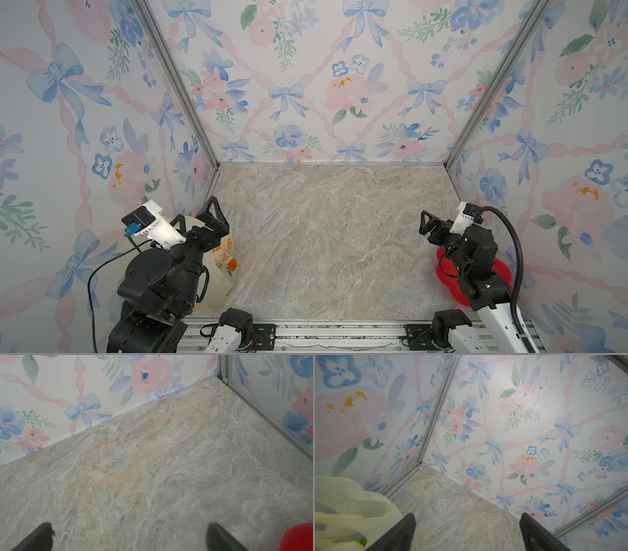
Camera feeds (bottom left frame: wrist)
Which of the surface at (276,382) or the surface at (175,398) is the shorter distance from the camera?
Pretty sure it's the surface at (276,382).
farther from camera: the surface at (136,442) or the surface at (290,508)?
It would be the surface at (136,442).
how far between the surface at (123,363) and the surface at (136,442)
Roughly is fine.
Looks like 242 millimeters.
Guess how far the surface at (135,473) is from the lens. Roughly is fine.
Looks like 424 millimeters.
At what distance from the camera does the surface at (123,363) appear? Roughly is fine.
Its depth is about 490 millimeters.
